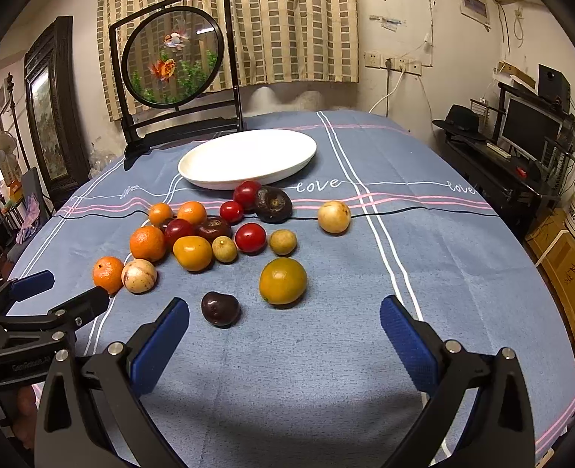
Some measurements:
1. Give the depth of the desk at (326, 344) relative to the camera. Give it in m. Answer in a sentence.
The photo places the desk at (326, 344) at a depth of 0.165m.
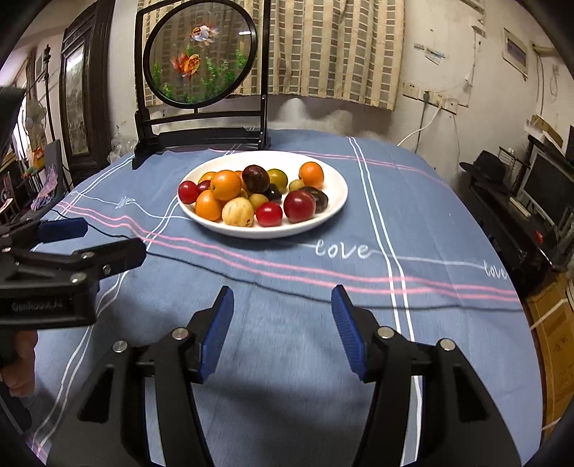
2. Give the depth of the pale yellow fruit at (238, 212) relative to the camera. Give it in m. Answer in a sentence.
The photo places the pale yellow fruit at (238, 212) at a depth of 0.252m.
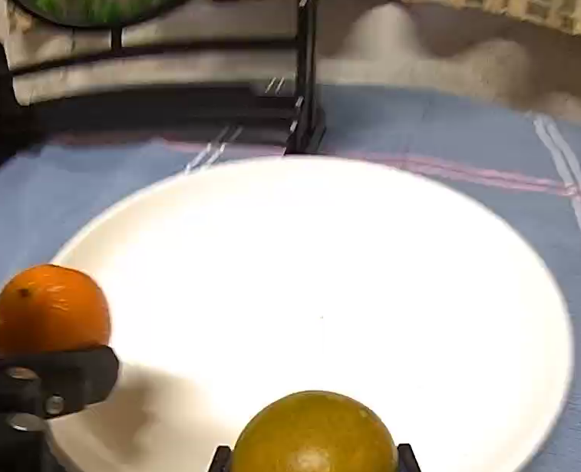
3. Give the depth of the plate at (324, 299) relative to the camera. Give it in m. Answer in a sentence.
The photo places the plate at (324, 299) at a depth of 0.242m.
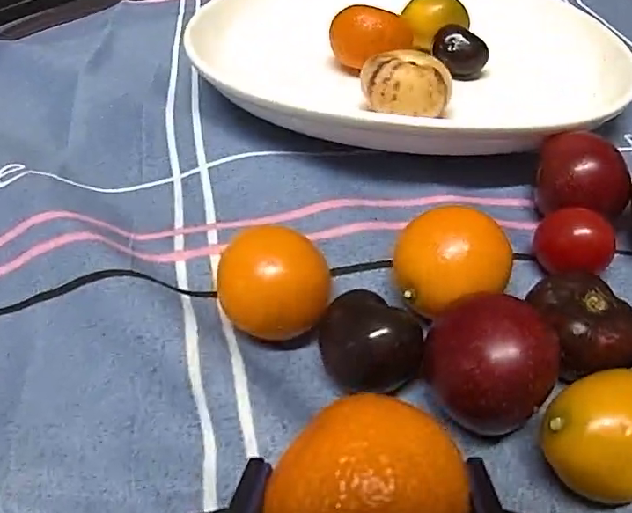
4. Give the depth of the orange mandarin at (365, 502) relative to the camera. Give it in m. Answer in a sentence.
The photo places the orange mandarin at (365, 502) at a depth of 0.087m.
